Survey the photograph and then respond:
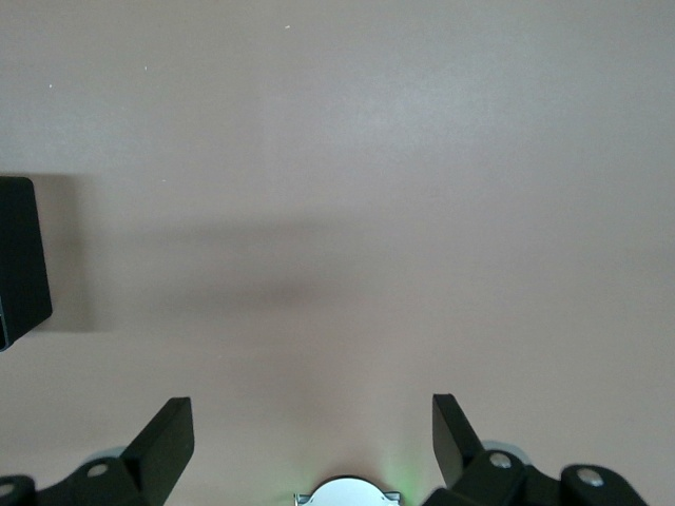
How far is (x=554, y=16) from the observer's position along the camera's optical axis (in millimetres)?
545

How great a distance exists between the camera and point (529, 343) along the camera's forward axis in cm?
65.4

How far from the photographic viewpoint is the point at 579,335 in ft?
2.13

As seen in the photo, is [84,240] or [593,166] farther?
[84,240]

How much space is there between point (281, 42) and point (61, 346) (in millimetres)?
601

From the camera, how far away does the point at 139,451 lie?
114 millimetres

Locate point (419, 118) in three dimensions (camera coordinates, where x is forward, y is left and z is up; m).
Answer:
(0.580, -0.113, 0.194)

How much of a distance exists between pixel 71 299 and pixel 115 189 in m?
0.20

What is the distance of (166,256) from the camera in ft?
2.09

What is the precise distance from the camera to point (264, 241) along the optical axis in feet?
2.06

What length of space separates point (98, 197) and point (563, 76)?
70.1cm

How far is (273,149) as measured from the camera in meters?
0.59

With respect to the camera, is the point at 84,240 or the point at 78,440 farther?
the point at 78,440

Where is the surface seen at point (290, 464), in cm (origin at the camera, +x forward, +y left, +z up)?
(71.9, 8.8, -37.2)

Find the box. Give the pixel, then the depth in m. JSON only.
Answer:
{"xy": [21, 264], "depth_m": 0.582}

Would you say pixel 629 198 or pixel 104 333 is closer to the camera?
pixel 629 198

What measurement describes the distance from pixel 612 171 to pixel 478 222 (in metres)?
0.20

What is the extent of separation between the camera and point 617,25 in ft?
1.79
